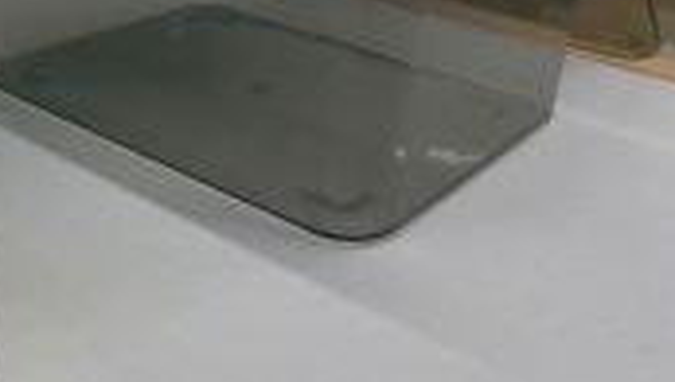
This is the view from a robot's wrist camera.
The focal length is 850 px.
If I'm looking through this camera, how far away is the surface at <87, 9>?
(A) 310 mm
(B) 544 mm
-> (A)
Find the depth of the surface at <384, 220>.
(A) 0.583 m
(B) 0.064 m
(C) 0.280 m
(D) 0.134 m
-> (C)
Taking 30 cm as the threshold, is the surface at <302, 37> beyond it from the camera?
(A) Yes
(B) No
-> (B)
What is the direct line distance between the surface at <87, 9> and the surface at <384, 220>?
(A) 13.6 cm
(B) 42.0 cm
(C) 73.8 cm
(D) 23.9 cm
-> (A)
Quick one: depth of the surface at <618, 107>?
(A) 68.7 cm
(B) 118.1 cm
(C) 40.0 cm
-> (C)
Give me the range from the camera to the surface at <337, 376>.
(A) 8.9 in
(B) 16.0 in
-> (A)
